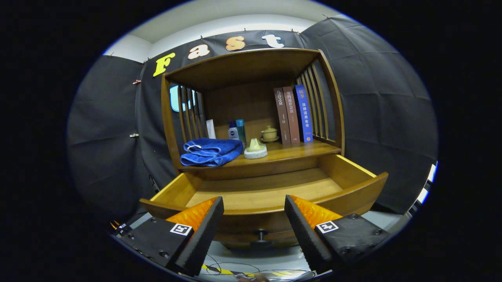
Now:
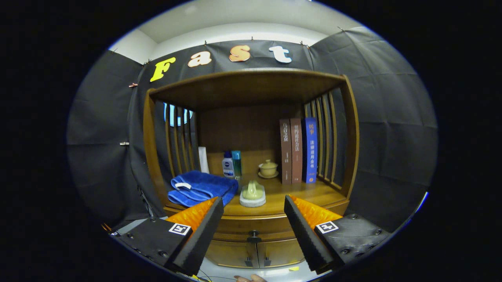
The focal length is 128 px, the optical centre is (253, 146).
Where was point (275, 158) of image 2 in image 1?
[275, 124]
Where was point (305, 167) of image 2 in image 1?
[301, 127]
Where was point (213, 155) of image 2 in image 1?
[219, 127]
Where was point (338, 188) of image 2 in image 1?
[332, 142]
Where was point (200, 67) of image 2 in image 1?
[200, 58]
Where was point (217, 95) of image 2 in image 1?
[219, 74]
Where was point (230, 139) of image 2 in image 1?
[233, 112]
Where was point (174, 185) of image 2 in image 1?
[186, 149]
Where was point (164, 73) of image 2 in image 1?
[165, 67]
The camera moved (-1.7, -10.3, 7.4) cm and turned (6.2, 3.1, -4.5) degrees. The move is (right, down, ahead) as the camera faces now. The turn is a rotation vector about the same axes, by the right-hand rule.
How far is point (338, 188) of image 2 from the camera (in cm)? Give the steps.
In image 1: (332, 142)
Lens distortion: too large to triangulate
Depth by eye: about 31.4 cm
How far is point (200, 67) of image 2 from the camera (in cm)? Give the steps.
In image 1: (200, 58)
Lens distortion: too large to triangulate
Depth by eye: about 83.7 cm
